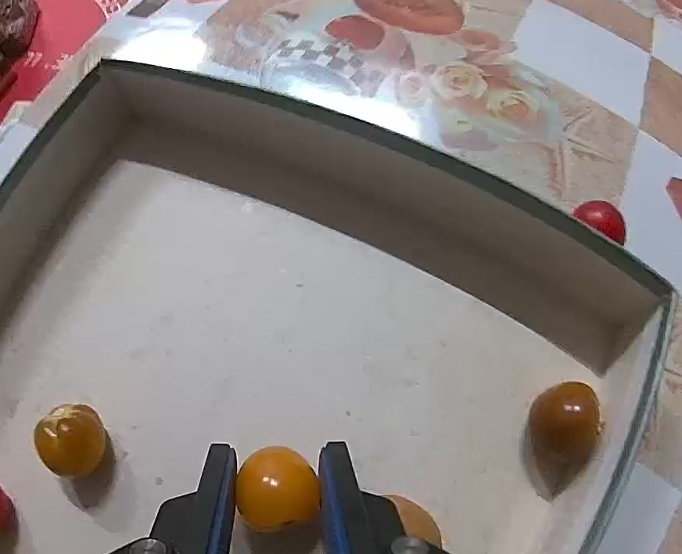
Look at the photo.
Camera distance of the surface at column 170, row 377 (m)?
0.140 m
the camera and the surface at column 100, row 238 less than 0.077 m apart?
nope
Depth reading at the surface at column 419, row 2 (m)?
0.202 m
